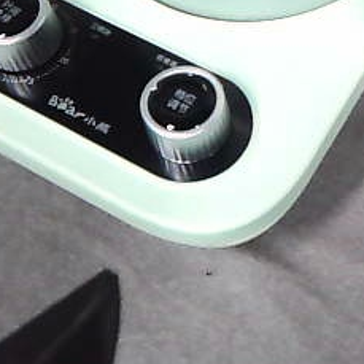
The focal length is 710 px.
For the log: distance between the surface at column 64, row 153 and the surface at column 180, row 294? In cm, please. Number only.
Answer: 8.1
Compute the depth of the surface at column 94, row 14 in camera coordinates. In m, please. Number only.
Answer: 0.319
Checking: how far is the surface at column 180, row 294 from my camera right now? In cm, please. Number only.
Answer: 31.9
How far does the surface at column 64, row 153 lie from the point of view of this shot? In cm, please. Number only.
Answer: 29.2
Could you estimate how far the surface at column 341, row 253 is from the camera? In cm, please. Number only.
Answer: 31.6
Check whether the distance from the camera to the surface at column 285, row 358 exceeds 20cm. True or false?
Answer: True.
